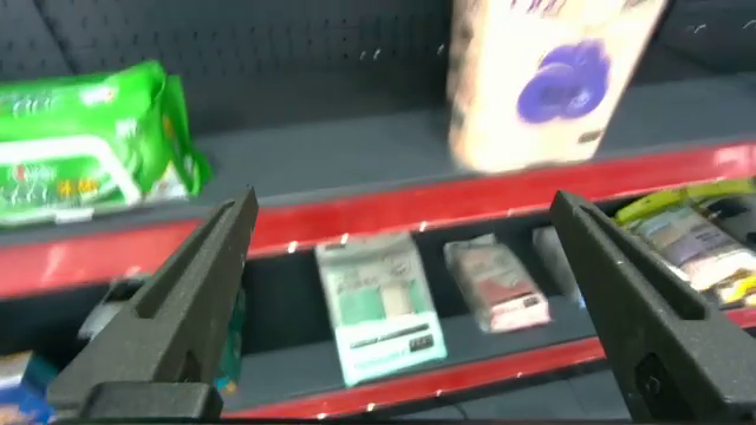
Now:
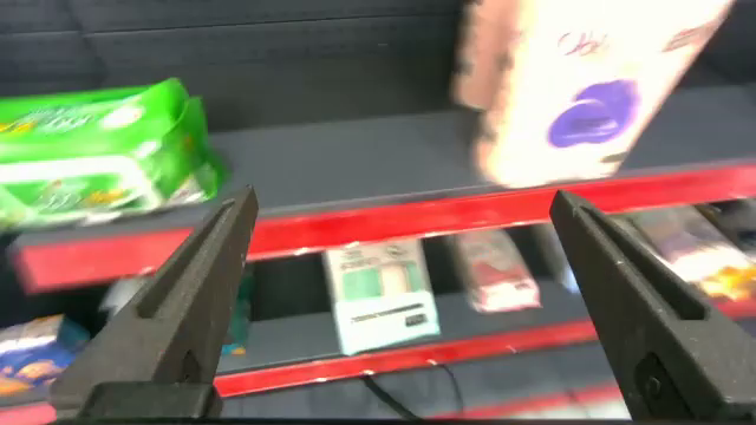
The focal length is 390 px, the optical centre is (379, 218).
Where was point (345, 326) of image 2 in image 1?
[346, 353]
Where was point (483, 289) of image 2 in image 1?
[490, 307]
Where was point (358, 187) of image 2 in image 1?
[351, 176]
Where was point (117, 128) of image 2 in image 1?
[89, 105]
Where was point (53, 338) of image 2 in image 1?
[19, 379]
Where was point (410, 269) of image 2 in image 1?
[412, 288]
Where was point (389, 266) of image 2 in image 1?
[389, 285]
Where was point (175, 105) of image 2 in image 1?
[152, 82]
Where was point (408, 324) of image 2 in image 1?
[412, 348]
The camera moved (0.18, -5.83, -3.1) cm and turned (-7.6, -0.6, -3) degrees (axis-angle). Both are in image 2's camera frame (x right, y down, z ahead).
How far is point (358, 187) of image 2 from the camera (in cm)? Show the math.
Match in image 1: (351, 176)
Lens distortion: small
Corrected for the turn = (351, 176) rotated by (7.6, 0.6, 3) degrees = (358, 121)
Parallax in y = 121 - 187 = -66 px
Pixels from centre = 121 - 218 = -97 px
Depth = (focal length * move down - pixels from centre * move ahead) / parallax = (390 * (-5.83) - (-97) * (-3.1)) / (-66) = (-2273.7 - 300.7) / (-66) = -2574.4 / (-66) = 39.0 cm
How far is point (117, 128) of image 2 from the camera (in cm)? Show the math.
Match in image 1: (89, 105)
Lens distortion: small
Corrected for the turn = (89, 105) rotated by (7.6, 0.6, 3) degrees = (88, 32)
Parallax in y = 32 - 128 = -96 px
Pixels from centre = 32 - 218 = -186 px
Depth = (focal length * move down - pixels from centre * move ahead) / parallax = (390 * (-5.83) - (-186) * (-3.1)) / (-96) = (-2273.7 - 576.6) / (-96) = -2850.3 / (-96) = 29.7 cm
